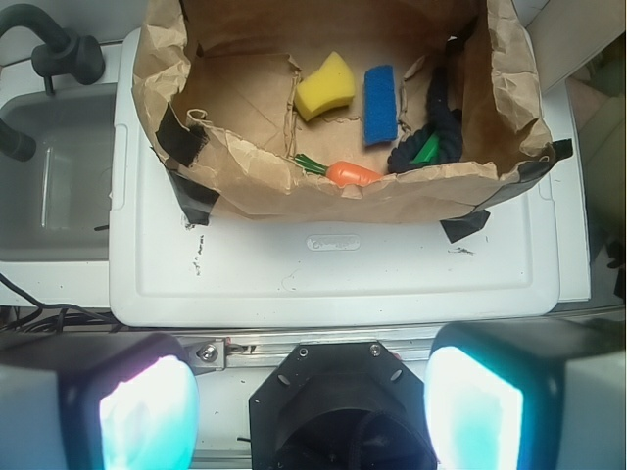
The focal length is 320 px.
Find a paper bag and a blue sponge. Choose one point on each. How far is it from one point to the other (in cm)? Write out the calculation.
Paper bag: at (220, 64), depth ≈ 30.3 cm
Blue sponge: at (379, 97), depth ≈ 27.8 cm
Difference in the image plane ≈ 15.2 cm
Depth difference = 30.3 - 27.8 = 2.5 cm
Straight-line distance = √(difference in the image plane² + depth difference²) = √(15.2² + 2.5²) = 15.4 cm
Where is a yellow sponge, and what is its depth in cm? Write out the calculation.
Location: (327, 88)
Edges: (301, 115), (349, 70)
Apparent size = √((349 - 301)² + (115 - 70)²) = 66 px
Physical size ≈ 5.8 cm
Depth = focal length × physical size / apparent size = 320 × 5.8 / 66 = 28.1 cm
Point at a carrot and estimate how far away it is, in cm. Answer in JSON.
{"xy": [345, 173], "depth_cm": 27.4}
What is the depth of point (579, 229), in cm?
28.8
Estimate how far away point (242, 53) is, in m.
0.303
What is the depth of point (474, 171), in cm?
15.8
